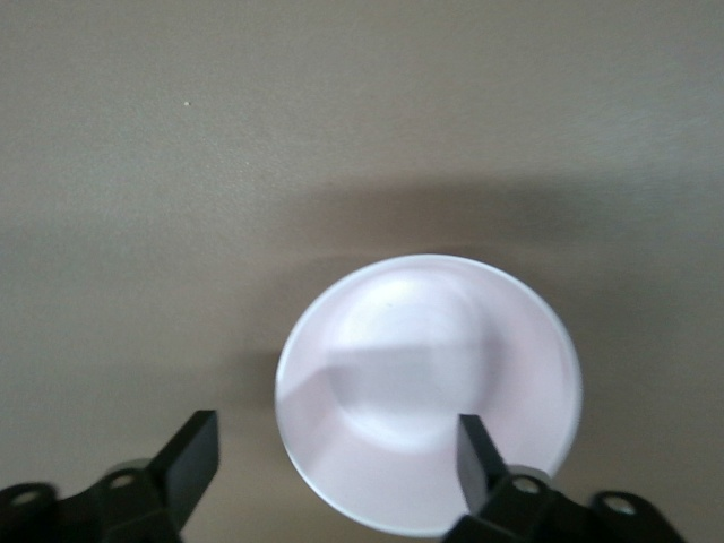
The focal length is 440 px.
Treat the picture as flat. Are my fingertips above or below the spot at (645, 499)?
Above.
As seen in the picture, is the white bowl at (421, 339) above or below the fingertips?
Above.
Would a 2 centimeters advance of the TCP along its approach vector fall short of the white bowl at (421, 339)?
Yep.
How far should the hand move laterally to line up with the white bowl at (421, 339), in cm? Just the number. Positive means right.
+3.6
